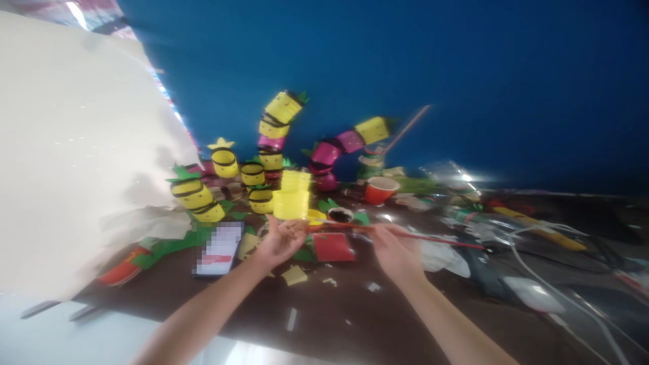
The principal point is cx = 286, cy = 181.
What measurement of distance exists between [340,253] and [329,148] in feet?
1.031

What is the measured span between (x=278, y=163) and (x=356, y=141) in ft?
0.672

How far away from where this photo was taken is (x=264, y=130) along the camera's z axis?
39.7cm

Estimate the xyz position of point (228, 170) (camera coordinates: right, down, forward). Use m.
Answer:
(-0.145, -0.038, 0.407)

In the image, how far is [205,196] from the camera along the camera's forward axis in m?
0.357

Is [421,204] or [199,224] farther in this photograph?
[421,204]

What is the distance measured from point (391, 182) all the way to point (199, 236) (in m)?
0.531

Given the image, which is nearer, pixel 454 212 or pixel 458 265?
pixel 458 265

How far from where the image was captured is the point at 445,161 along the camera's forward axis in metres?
0.408

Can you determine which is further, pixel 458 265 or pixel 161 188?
pixel 161 188

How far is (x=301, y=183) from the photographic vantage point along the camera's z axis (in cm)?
38.4

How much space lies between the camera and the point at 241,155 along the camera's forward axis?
17.83 inches

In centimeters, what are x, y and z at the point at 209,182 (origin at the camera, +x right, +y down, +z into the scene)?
(-22.9, 0.1, 48.9)

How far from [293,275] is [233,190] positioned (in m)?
0.341

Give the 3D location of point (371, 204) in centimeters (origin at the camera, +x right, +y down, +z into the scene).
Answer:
(25.3, 8.7, 47.4)

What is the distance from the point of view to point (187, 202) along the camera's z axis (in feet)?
1.125

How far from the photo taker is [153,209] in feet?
1.316

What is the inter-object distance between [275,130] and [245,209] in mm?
303

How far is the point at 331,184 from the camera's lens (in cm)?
49.6

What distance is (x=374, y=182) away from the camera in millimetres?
441

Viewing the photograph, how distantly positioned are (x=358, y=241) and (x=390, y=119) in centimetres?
40.1
